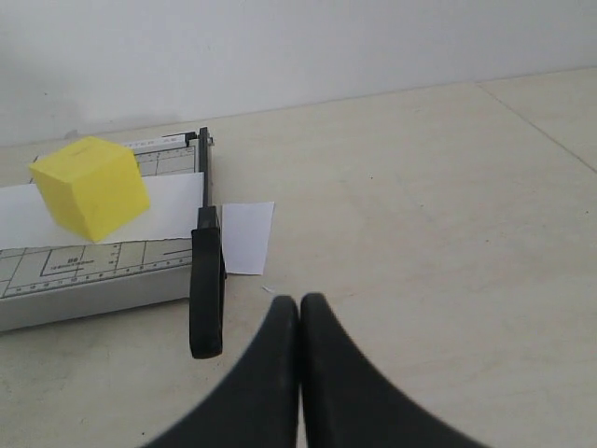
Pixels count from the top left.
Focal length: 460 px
Query: Width of the yellow cube at column 90, row 182 please.
A: 0.128 meters
B: 0.086 meters
Result: B
